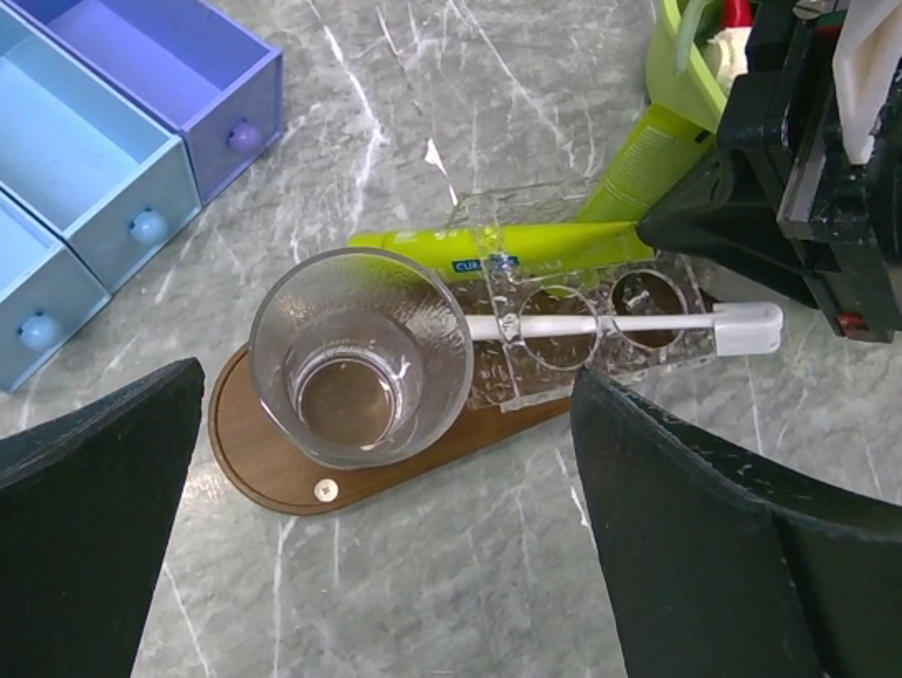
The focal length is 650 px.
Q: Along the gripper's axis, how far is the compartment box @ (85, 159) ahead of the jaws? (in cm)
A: about 22.9 centimeters
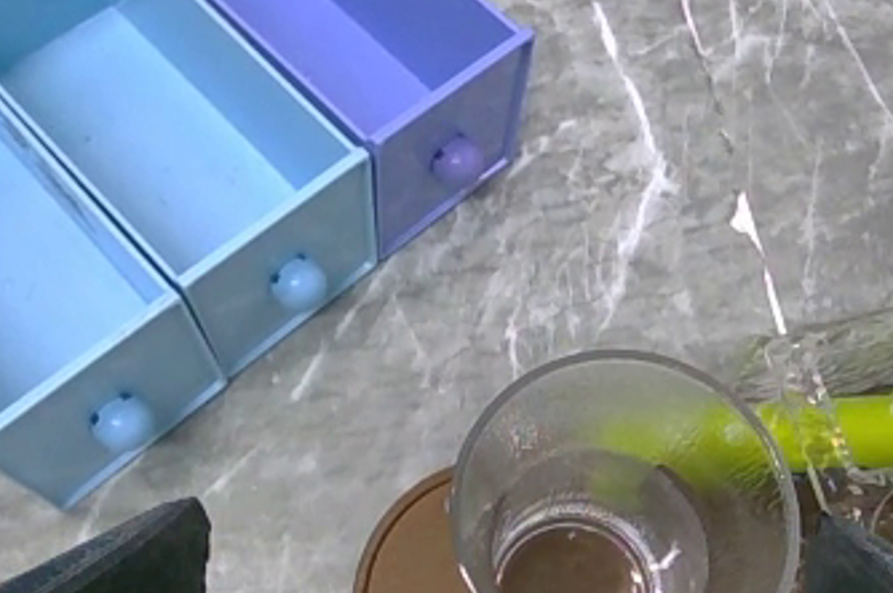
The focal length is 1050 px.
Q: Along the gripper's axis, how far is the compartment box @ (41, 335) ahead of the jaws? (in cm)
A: about 18.0 centimeters
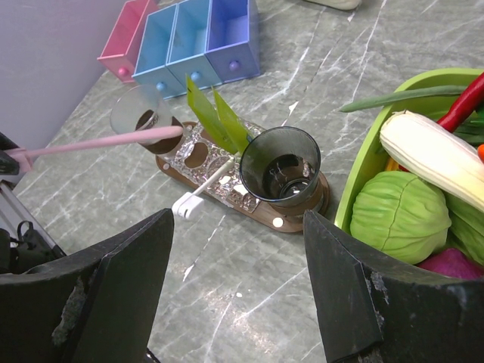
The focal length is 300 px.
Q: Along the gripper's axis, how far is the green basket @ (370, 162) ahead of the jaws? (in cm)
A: about 15.2 centimeters
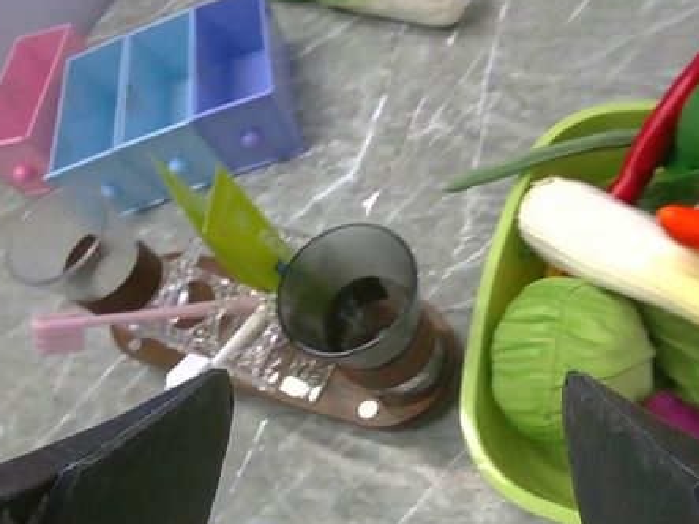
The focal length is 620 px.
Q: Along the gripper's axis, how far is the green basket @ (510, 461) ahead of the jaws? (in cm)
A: about 8.3 centimeters
